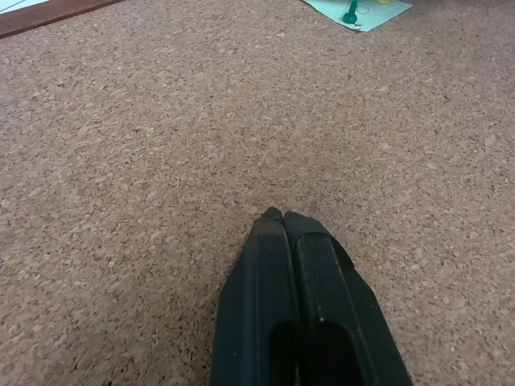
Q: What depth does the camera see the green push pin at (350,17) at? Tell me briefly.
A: 17.3 cm or so.
